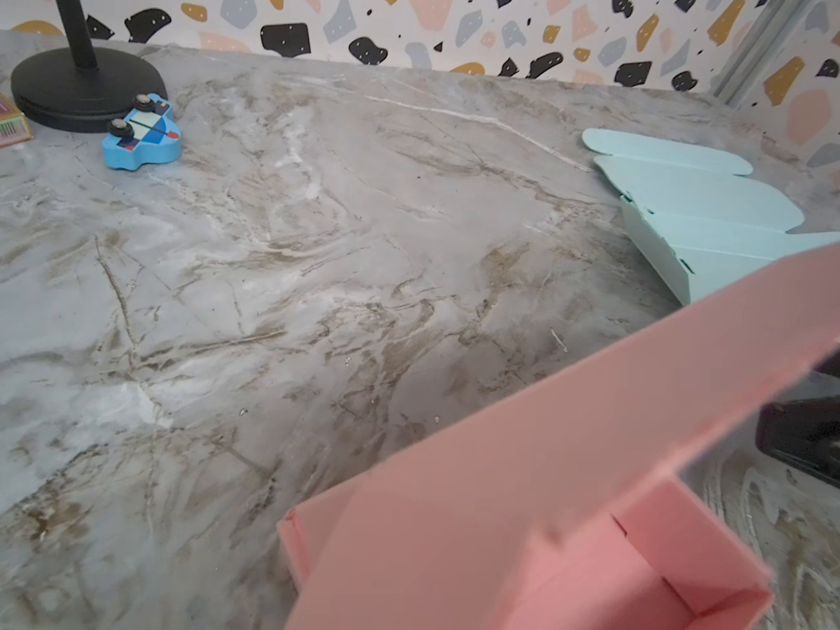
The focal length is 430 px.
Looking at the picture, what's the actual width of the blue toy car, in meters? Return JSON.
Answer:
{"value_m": 0.052}
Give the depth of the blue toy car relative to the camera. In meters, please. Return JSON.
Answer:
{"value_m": 0.317}
